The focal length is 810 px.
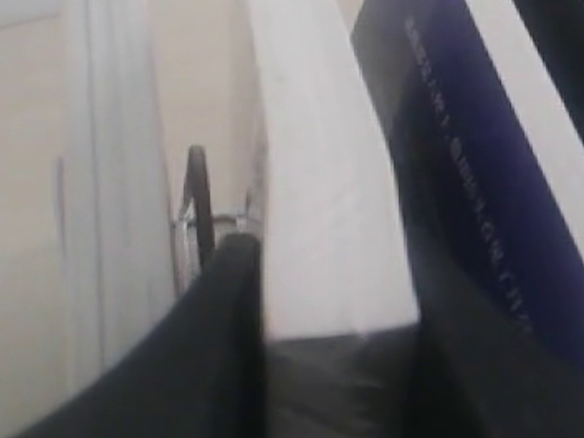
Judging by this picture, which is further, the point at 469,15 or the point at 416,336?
the point at 469,15

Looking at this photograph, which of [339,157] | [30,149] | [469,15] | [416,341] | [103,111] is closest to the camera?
[416,341]

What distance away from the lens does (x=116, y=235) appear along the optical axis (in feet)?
0.422

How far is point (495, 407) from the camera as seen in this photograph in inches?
2.85

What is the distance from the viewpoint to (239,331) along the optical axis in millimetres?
91

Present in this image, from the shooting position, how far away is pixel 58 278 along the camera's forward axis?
356mm

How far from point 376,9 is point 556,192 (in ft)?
0.315

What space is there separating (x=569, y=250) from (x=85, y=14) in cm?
9.9

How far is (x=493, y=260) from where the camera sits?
0.552 ft

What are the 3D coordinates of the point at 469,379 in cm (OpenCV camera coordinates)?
(1.6, 1.5, 7.8)

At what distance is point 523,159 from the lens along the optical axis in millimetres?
154

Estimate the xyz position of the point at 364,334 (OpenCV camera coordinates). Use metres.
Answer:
(0.008, 0.012, 0.091)

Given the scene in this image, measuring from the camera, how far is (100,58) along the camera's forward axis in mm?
147

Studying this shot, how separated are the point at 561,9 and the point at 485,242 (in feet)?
0.194

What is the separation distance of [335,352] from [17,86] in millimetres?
354

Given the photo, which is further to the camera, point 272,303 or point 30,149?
point 30,149

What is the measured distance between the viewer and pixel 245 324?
93mm

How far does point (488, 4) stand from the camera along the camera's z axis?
0.171 meters

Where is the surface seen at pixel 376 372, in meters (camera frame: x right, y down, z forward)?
(0.008, 0.015, 0.081)

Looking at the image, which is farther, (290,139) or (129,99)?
(129,99)

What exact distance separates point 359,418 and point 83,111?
73 millimetres

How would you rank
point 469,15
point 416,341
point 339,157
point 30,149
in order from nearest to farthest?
1. point 416,341
2. point 339,157
3. point 469,15
4. point 30,149

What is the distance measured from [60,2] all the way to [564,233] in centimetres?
35.8
